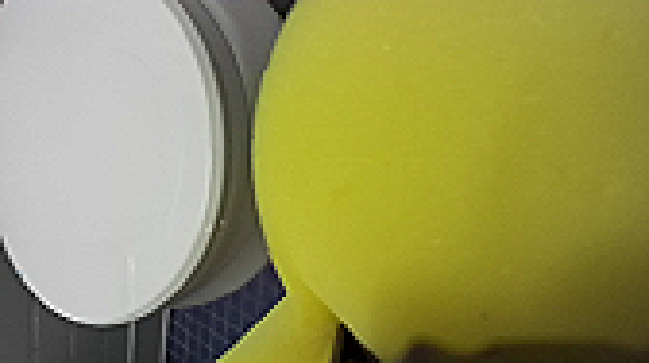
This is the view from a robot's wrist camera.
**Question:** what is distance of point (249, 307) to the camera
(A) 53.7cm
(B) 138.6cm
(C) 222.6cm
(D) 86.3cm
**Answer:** D

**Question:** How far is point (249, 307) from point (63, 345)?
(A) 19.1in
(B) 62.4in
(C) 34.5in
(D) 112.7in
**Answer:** A

